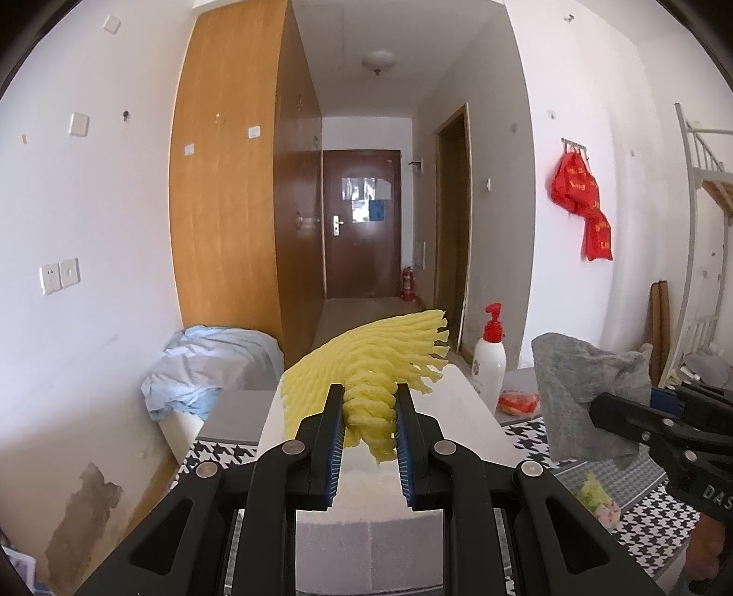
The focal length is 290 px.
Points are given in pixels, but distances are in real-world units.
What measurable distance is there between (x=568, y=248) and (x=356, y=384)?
1.621 meters

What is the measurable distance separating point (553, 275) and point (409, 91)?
100.32 inches

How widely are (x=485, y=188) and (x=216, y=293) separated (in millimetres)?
1761

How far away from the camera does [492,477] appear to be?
64 millimetres

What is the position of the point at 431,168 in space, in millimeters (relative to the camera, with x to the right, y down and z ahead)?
(694, -1399, 2815)

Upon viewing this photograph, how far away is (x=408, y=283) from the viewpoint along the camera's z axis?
3.763 meters

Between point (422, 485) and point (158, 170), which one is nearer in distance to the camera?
point (422, 485)

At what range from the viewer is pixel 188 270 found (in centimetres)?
127.4

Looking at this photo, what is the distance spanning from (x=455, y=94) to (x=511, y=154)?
1.100 metres

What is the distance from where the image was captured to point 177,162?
1.116 meters

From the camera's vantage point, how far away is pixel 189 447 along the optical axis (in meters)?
0.968

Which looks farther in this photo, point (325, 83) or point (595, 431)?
point (325, 83)

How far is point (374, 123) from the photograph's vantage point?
3.392m

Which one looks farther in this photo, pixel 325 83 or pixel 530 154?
pixel 325 83

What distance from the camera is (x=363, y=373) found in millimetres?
107

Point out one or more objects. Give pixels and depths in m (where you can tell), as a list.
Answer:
- grey cloth (585, 390): 0.113 m
- yellow foam fruit net (380, 362)
- white foam box (450, 414)

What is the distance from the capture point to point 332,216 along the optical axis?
367.3 centimetres

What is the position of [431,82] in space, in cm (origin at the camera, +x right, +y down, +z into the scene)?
(64.9, -221.7, 227.6)
